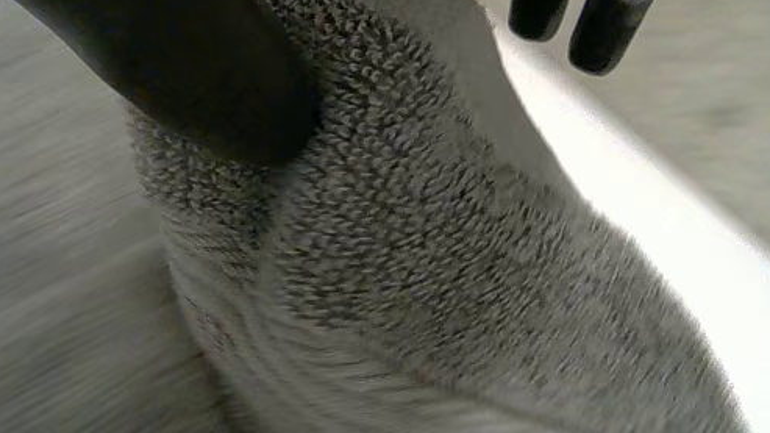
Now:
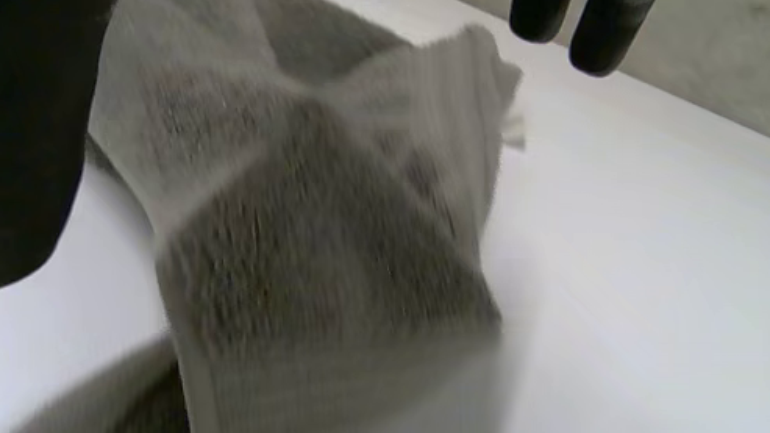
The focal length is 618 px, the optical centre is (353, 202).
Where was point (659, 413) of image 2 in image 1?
out of view
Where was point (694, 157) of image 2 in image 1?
out of view
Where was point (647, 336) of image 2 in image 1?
out of view
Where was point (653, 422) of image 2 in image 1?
out of view
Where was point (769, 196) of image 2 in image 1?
out of view
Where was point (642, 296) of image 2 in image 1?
out of view
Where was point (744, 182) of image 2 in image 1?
out of view
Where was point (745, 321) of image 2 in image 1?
out of view
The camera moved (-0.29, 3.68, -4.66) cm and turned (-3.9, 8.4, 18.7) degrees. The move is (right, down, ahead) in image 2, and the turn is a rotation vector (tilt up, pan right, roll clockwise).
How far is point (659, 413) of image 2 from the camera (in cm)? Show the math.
Same point in image 1: out of view, so can't triangulate
Depth by eye ≈ 23.1 cm
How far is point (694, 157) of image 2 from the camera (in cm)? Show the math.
Same point in image 1: out of view, so can't triangulate
Depth by eye ≈ 48.5 cm
